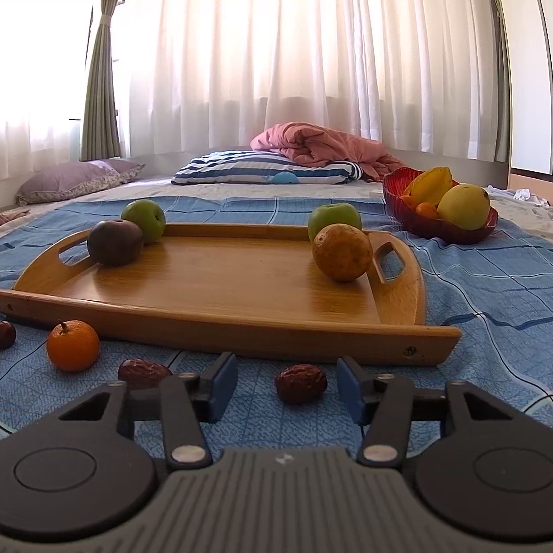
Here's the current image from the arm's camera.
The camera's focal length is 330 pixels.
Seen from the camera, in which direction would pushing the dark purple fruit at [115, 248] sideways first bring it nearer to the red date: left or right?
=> Right.
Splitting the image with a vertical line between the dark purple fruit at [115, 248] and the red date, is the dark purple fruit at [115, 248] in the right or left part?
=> Left.
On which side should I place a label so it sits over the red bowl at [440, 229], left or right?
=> Right.
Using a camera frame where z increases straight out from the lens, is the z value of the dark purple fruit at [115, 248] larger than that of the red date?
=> Yes.
